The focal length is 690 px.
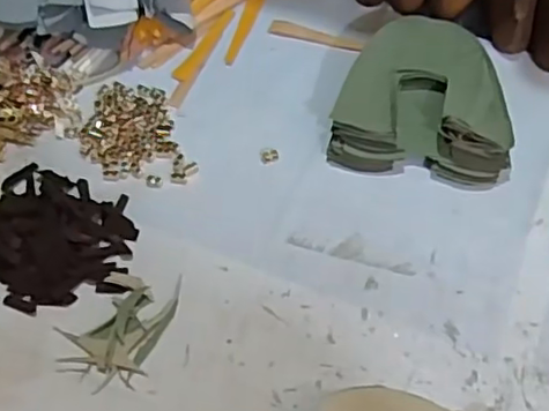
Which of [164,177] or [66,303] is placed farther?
[164,177]

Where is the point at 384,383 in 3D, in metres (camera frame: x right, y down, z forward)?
(0.091, 0.148, 0.579)

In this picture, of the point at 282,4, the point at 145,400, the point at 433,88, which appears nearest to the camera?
the point at 145,400

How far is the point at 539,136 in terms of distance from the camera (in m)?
0.69

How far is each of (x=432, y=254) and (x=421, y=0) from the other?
32.5 centimetres

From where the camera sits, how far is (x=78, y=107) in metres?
0.74

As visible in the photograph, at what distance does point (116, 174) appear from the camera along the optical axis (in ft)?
2.28

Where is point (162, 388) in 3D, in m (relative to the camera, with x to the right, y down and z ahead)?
(-0.094, 0.154, 0.583)

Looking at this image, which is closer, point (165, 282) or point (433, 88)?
point (165, 282)

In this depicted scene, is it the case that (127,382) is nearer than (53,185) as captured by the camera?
Yes

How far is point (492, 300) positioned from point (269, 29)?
396 mm

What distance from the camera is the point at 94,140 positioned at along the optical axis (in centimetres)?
72.1

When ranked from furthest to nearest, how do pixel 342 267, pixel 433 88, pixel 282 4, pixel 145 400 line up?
pixel 282 4
pixel 433 88
pixel 342 267
pixel 145 400

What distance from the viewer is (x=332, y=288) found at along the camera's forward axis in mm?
625

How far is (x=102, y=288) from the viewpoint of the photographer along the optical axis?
63.1 centimetres

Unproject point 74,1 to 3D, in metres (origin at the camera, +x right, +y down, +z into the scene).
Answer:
(-0.221, -0.225, 0.745)

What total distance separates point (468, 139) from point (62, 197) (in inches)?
15.37

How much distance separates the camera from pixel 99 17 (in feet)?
2.36

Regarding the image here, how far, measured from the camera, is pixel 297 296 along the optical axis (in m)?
0.62

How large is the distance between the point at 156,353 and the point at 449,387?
248mm

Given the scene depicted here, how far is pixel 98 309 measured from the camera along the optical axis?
620 mm

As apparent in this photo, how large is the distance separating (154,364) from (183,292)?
69mm

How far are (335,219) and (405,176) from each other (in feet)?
0.28
